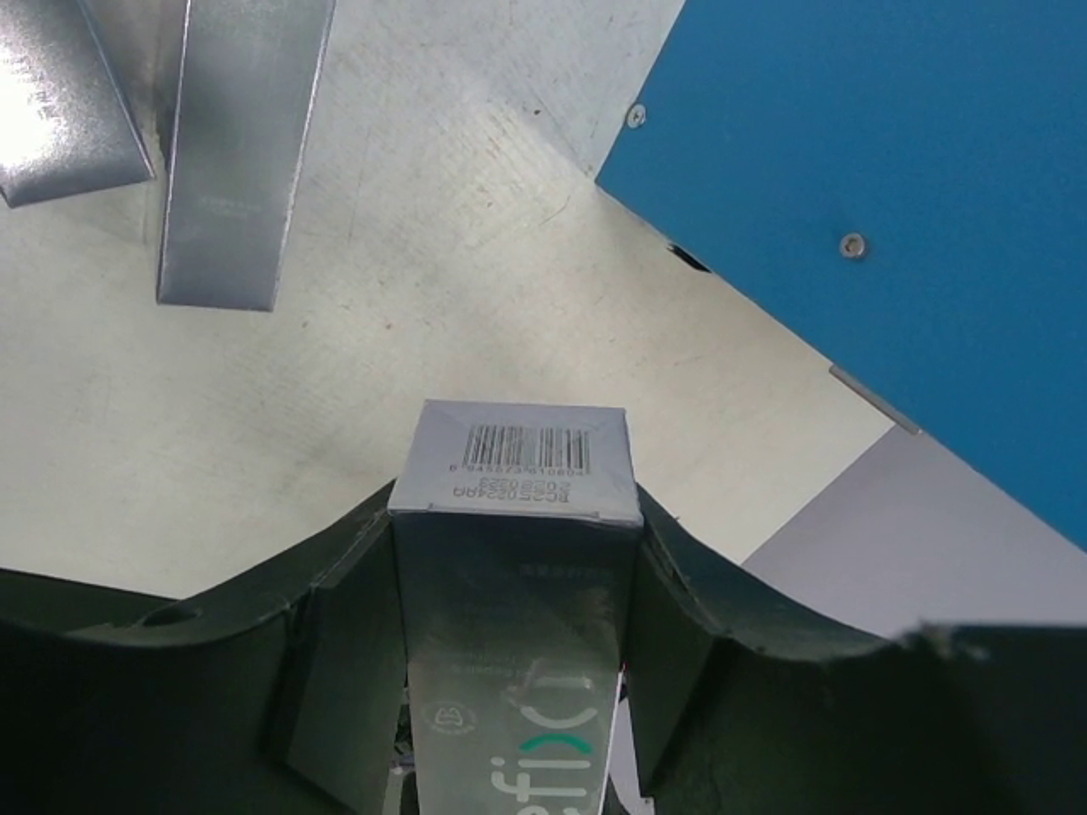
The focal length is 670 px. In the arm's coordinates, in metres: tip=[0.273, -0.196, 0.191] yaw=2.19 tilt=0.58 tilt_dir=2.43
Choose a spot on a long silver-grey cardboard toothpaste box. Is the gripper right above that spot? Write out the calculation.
Long silver-grey cardboard toothpaste box: pixel (515, 510)
Spot straight below the gripper: (293, 197)
Error right in the picture ≈ -0.013 m (as if seen from straight overhead; perspective puts the point's pixel right of the landing spot)
Error up in the picture ≈ 0.026 m (as if seen from straight overhead; perspective puts the point's pixel below the landing spot)
Picture right, in the arm's axes = (cos(yaw), sin(yaw)) = (cos(2.19), sin(2.19)) = (-0.580, 0.814)
Picture up, in the arm's axes = (-sin(yaw), cos(yaw)) = (-0.814, -0.580)
Move = error right × picture right + error up × picture up = -0.013 × (-0.580, 0.814) + 0.026 × (-0.814, -0.580) = (-0.014, -0.026) m
New position = tip + move = (0.273, -0.196) + (-0.014, -0.026) = (0.259, -0.222) m
Distance to move = √((-0.014)² + (-0.026)²) = 0.030 m
Lined up (within 0.02 m)? 0.030 ≥ 0.02, so no
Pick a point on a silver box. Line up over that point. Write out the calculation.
Silver box: pixel (243, 60)
Spot straight below the gripper: (293, 197)
Error right in the picture ≈ -0.012 m
Error up in the picture ≈ 0.060 m
Picture right, in the arm's axes = (cos(yaw), sin(yaw)) = (cos(2.19), sin(2.19)) = (-0.580, 0.814)
Picture up, in the arm's axes = (-sin(yaw), cos(yaw)) = (-0.814, -0.580)
Move = error right × picture right + error up × picture up = -0.012 × (-0.580, 0.814) + 0.060 × (-0.814, -0.580) = (-0.042, -0.045) m
New position = tip + move = (0.273, -0.196) + (-0.042, -0.045) = (0.231, -0.241) m
Distance to move = √((-0.042)² + (-0.045)²) = 0.062 m
Already lined up (within 0.02 m)? 0.062 ≥ 0.02, so no
